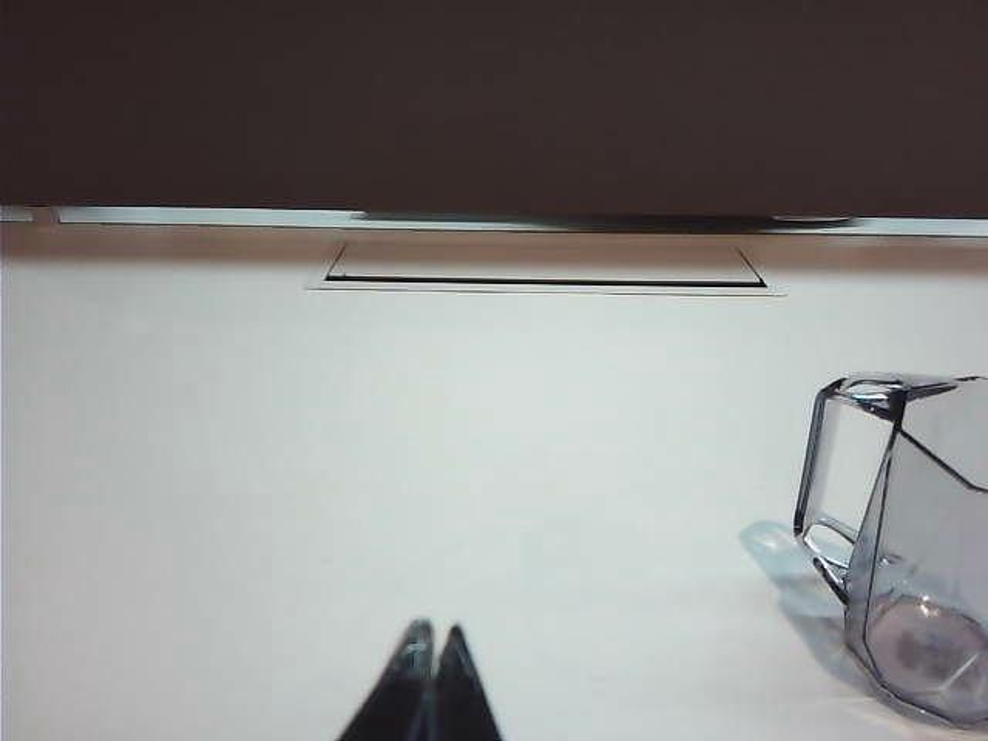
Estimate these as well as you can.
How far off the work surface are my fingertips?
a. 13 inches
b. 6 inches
b.
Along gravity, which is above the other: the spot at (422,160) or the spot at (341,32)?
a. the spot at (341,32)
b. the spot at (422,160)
a.
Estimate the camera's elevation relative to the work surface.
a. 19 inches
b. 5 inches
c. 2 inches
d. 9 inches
d.
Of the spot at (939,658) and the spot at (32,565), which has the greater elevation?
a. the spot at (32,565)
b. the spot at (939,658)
b.
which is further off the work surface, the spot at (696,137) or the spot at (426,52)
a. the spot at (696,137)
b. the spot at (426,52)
b.
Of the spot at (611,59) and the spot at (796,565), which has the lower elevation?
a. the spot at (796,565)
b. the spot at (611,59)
a.
